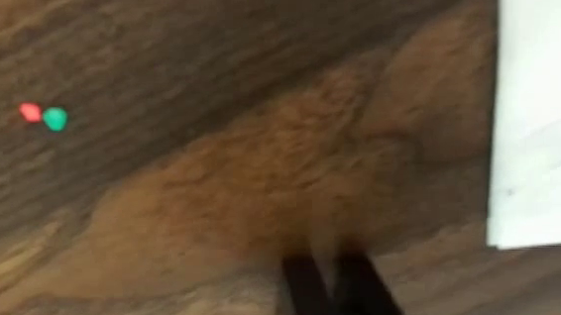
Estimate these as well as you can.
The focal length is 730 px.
Could you work out the distance between the spot at 522,79 and the spot at 258,24?
a) 1.4 centimeters b) 2.8 centimeters c) 11.2 centimeters d) 5.6 centimeters
d) 5.6 centimeters

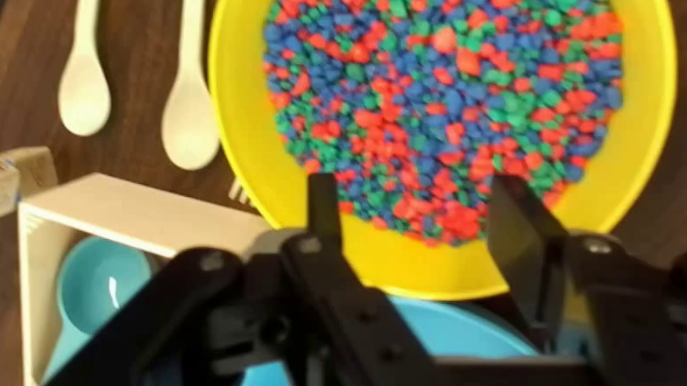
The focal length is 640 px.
Could you work out the distance between the spot at 327,371 and the spot at 619,30?
a) 18.7 centimeters b) 1.8 centimeters c) 8.6 centimeters d) 4.0 centimeters
a) 18.7 centimeters

